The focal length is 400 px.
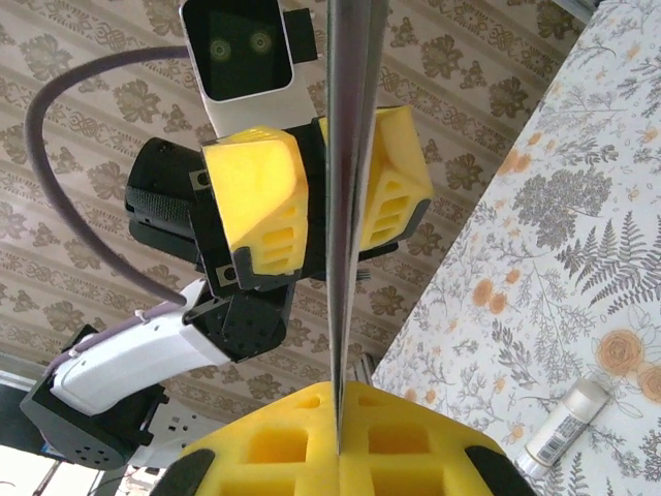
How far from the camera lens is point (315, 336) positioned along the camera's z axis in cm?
80.9

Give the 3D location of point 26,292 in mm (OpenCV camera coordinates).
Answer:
(-560, 83, 727)

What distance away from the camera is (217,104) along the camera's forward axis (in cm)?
18.0

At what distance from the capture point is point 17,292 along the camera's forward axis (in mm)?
726

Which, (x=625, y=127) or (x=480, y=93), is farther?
(x=480, y=93)

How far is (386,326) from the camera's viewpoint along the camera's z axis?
0.816m

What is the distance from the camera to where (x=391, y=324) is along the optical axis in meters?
0.817

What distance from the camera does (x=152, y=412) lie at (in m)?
0.437

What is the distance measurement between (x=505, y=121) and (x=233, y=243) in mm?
703

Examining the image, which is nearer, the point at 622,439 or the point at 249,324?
the point at 249,324

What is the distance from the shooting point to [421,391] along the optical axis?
0.592m

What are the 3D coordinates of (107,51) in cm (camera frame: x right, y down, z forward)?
(-34.5, -30.0, 61.0)

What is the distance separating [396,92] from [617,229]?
40.4 centimetres

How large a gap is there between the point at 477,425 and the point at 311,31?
1.470 ft

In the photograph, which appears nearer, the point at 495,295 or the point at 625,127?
the point at 625,127

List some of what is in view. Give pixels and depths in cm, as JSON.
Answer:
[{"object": "glue stick", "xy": [563, 424], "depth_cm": 34.0}]

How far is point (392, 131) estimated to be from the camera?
117mm

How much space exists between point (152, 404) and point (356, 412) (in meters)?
0.443
